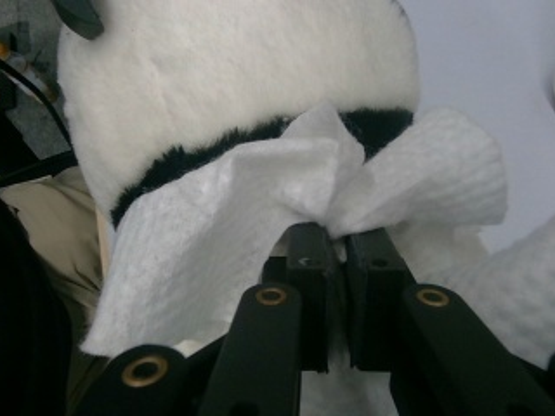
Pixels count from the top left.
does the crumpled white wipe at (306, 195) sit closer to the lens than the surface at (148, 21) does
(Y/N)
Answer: Y.
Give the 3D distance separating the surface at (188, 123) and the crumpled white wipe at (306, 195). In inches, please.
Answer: Approx. 2 in.
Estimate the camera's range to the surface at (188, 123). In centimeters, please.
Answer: Approx. 13 cm.
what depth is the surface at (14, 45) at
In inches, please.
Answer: Approx. 49 in.
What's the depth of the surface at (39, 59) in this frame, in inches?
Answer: Approx. 48 in.
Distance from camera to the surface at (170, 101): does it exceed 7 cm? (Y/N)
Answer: Y.
